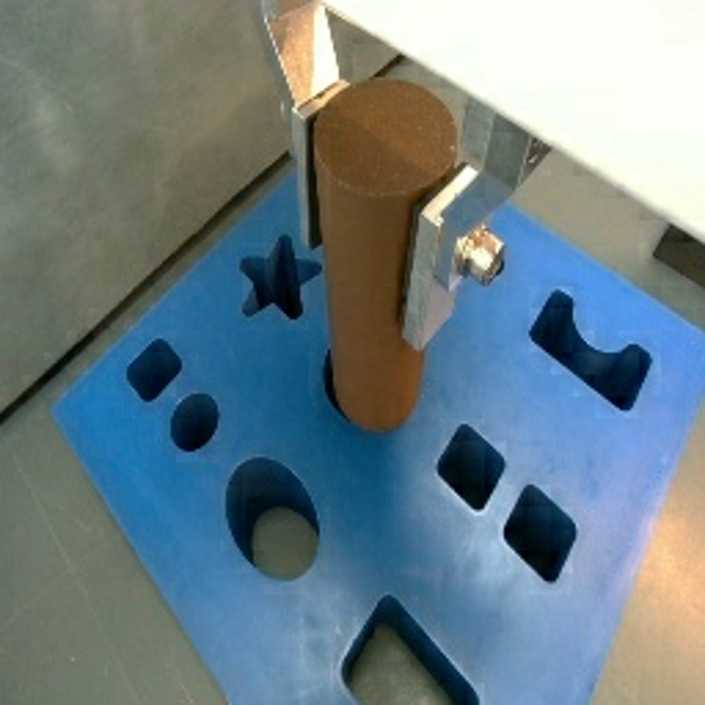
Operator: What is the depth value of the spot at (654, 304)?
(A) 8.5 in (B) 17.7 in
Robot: A
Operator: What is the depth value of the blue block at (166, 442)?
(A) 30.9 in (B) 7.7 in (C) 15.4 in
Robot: B
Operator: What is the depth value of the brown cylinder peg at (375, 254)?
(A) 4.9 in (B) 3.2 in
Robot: A
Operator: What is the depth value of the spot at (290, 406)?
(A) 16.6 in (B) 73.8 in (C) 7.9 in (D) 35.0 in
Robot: C
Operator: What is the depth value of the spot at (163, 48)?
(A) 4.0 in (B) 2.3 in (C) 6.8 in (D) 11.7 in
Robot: D
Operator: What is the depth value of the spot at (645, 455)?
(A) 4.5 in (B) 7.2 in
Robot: B
